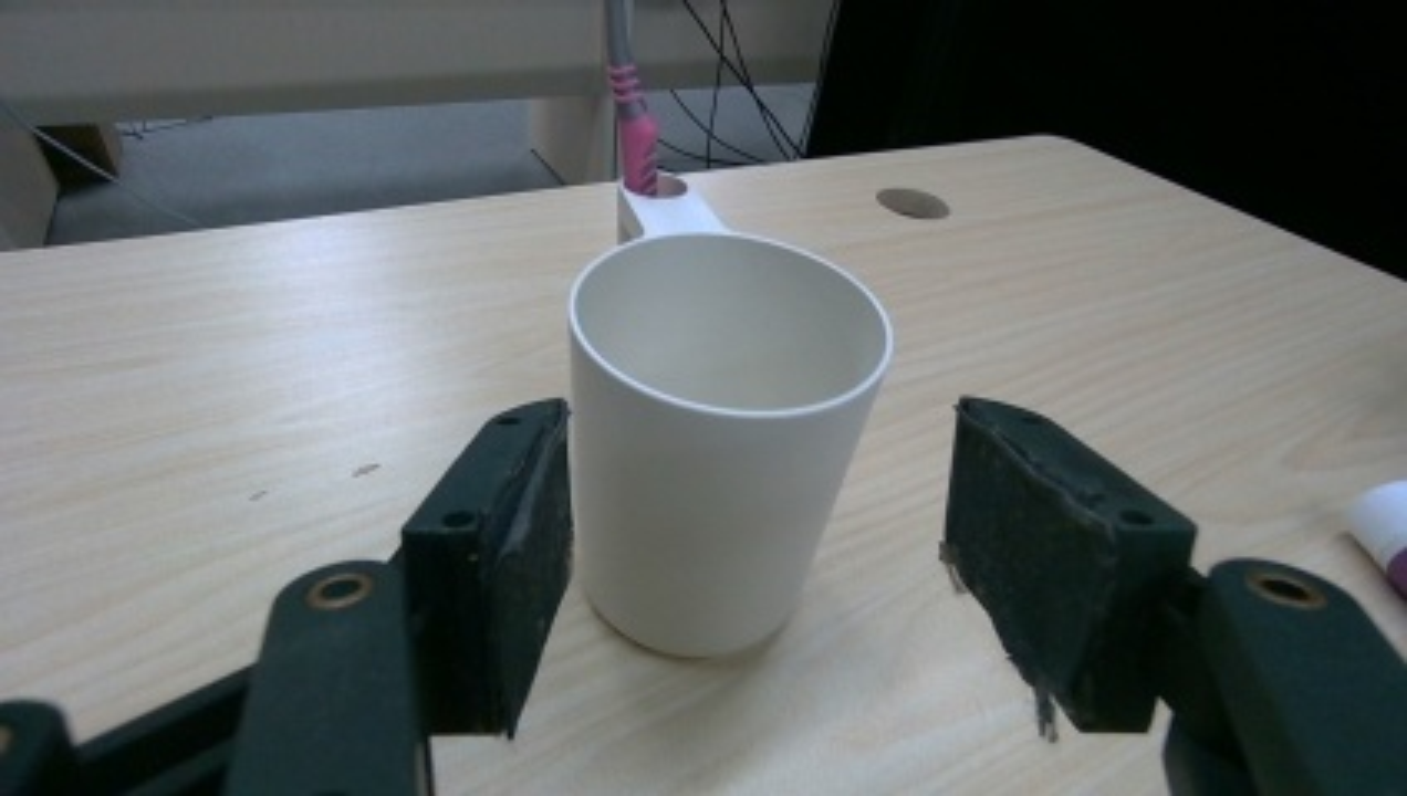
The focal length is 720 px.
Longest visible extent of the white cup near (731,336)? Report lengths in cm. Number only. 11.3
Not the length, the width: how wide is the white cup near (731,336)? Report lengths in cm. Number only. 6.5
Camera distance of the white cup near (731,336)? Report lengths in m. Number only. 0.208
